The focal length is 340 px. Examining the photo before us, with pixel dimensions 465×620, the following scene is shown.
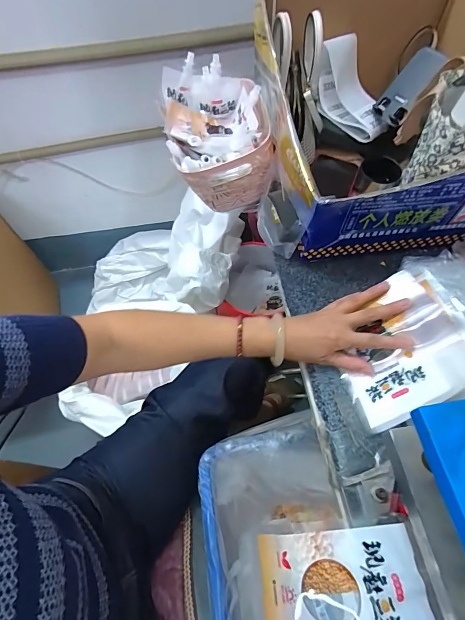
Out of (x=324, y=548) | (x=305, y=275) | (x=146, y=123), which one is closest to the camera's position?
(x=324, y=548)

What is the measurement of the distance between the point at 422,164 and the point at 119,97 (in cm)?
74.1

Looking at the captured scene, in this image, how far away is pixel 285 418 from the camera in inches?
22.65

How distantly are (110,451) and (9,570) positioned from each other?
0.384 m

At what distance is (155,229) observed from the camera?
4.018ft

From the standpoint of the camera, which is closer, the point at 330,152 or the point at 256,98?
the point at 256,98

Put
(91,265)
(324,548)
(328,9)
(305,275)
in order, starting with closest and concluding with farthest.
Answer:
(324,548)
(305,275)
(328,9)
(91,265)

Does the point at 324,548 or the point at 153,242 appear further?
the point at 153,242

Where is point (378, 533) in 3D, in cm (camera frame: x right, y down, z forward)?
(13.8, 21.2, 32.4)

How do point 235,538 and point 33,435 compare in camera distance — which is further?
point 33,435

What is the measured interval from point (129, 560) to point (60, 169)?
38.79 inches

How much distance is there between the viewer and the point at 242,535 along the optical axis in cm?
58.5

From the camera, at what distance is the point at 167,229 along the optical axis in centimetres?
121.7

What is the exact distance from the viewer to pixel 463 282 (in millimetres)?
467

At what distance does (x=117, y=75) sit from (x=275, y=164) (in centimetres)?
55.0

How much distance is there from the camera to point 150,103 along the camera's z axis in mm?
872

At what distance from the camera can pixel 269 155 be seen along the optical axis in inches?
20.89

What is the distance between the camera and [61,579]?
22.7cm

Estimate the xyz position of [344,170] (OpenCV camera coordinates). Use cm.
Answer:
(22.3, -27.6, 67.8)

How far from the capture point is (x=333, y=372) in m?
0.460

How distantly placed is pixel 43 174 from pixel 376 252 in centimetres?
94.8

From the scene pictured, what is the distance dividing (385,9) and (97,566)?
0.948 meters

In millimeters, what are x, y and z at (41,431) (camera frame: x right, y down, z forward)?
(-599, 380, 1070)
